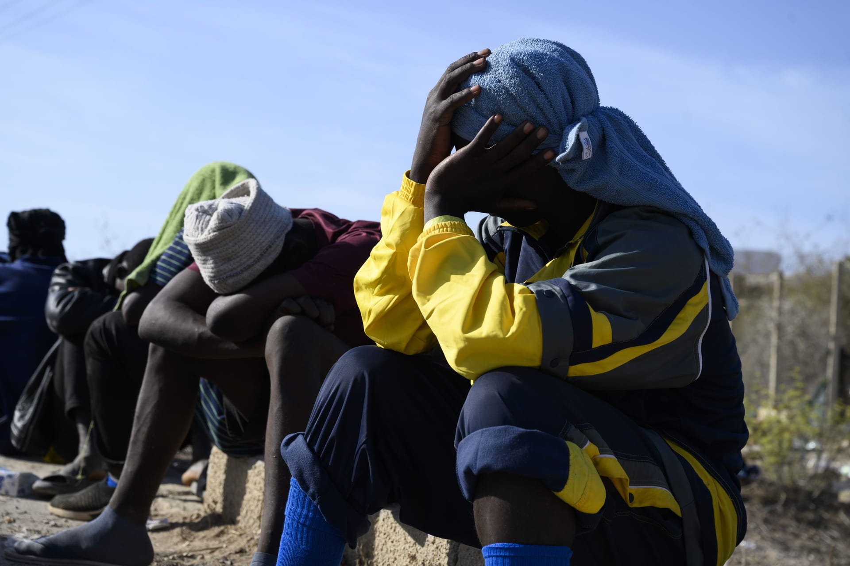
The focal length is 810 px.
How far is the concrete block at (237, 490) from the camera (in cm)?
359.0
